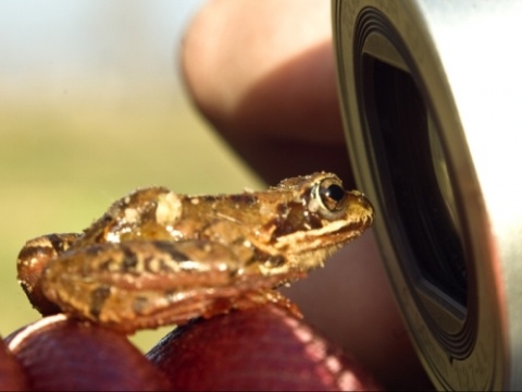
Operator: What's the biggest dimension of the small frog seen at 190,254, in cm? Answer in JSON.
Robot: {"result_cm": 2.6}
